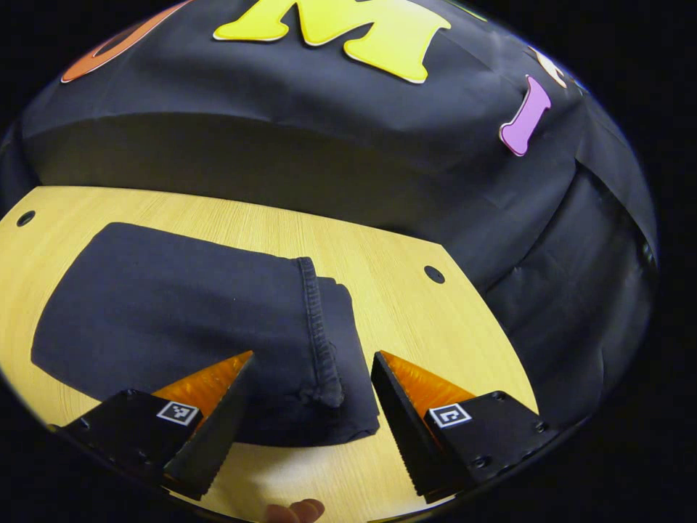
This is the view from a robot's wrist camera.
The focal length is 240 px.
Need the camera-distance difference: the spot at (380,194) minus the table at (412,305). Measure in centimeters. 7.4 cm
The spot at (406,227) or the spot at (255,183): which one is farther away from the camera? The spot at (406,227)
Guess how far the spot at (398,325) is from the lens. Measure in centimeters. 32.2 cm
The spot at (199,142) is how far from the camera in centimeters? 26.5 cm
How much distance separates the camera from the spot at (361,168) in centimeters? 38.6 cm
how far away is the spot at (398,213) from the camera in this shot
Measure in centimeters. 49.4 cm
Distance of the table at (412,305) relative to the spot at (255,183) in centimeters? 35.8 cm
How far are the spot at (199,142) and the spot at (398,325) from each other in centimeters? 44.6 cm
